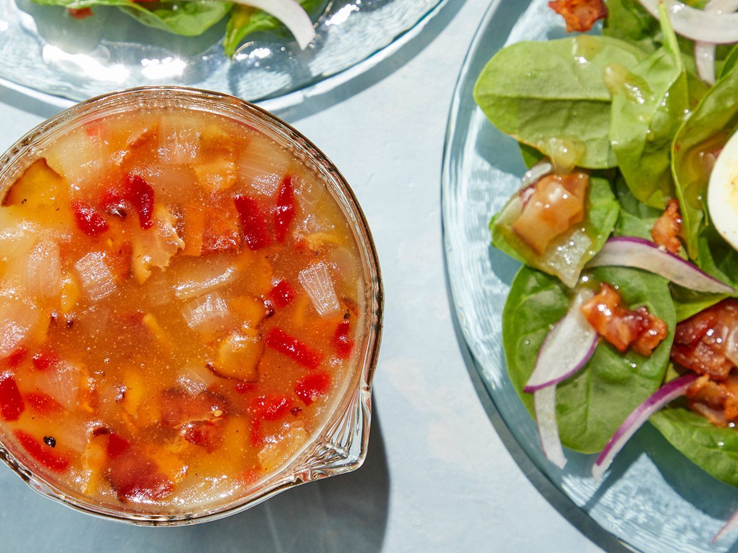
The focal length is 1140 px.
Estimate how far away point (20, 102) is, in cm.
34.9
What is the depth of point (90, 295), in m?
0.288
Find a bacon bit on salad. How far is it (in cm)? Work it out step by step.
Position in the image: (624, 322)
Edge pixels: (586, 301), (659, 342)
Span in pixels = √((659 - 586)² + (342 - 301)²) = 84 px
Real span ≈ 2.4 cm
Distance = focal length · real span / span in pixels = 1140 · 2.4 / 84 = 32.6 cm
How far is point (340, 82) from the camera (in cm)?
34.1
